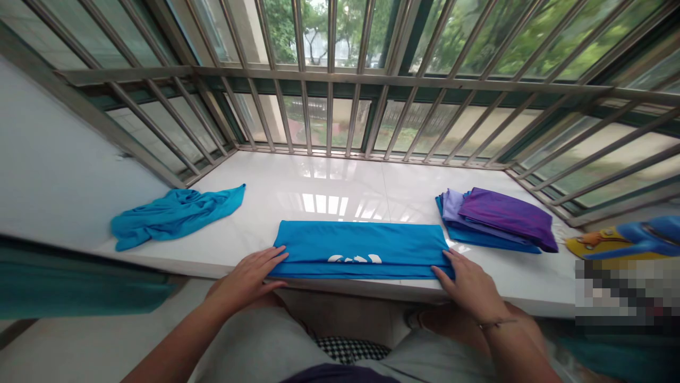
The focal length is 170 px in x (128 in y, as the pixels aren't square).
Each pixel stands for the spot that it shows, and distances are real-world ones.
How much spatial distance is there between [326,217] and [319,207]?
0.174 meters

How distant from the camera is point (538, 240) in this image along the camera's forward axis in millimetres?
430

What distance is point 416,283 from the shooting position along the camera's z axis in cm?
41.3

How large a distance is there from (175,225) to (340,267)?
513 millimetres

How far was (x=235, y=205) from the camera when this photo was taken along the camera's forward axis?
1.908 ft

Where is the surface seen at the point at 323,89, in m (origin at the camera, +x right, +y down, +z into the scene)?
(-0.042, -0.474, 0.609)

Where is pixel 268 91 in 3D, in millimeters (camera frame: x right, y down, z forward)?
(-266, -500, 655)

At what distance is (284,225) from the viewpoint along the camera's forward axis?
0.501m

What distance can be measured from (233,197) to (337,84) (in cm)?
67.6

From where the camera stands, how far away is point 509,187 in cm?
75.1

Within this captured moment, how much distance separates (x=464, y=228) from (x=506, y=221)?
108 mm

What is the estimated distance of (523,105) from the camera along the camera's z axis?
58.8cm

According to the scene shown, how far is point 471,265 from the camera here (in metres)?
0.401

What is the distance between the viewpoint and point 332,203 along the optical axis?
52.68 inches

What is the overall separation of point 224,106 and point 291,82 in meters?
0.383

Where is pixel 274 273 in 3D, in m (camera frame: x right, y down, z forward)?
(-0.157, 0.296, 0.423)

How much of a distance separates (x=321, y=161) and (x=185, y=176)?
2.007 feet

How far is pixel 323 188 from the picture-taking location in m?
1.212
